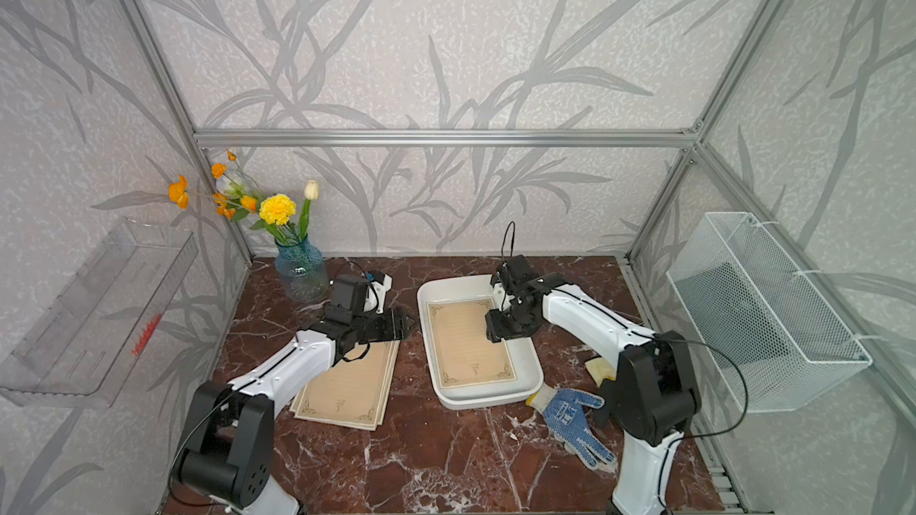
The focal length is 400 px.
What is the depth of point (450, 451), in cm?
86.5
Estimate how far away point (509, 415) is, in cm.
91.4
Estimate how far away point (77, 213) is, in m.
0.668
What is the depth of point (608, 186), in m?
1.097
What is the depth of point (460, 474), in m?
0.832
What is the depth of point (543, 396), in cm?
93.6
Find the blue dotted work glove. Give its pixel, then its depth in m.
(564, 409), 0.917 m
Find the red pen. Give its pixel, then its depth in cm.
(149, 328), 67.9 cm
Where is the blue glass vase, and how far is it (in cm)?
(300, 268), 103.8 cm
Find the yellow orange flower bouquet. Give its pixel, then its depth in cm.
(234, 192), 101.7 cm
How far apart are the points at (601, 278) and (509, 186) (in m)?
0.392
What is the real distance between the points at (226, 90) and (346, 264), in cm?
52.7
